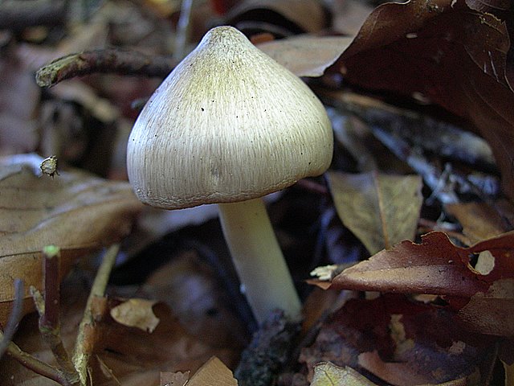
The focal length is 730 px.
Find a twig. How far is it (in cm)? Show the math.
Location: (103, 65)
Edge pixels: (37, 71), (173, 60)
Span in pixels = √((173 − 37)² + (71 − 60)²) = 136 px
Actual span ≈ 3.5 cm
Distance from the camera = focal length × actual span ÷ span in pixels = 730 × 3.5 ÷ 136 = 18.8 cm
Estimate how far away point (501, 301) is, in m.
0.152
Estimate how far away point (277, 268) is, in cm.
19.4
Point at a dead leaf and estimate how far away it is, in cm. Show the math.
Location: (401, 342)
Edge pixels: (318, 334), (495, 352)
Span in pixels = √((495 − 318)² + (352 − 334)²) = 178 px
Actual span ≈ 3.9 cm
Distance from the camera = focal length × actual span ÷ span in pixels = 730 × 3.9 ÷ 178 = 16.0 cm
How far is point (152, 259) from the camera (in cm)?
23.9
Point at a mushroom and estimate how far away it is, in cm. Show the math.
Location: (233, 152)
Edge pixels: (206, 34), (267, 316)
Span in pixels = √((267 − 206)² + (316 − 34)²) = 289 px
Actual span ≈ 6.3 cm
Distance from the camera = focal length × actual span ÷ span in pixels = 730 × 6.3 ÷ 289 = 15.9 cm
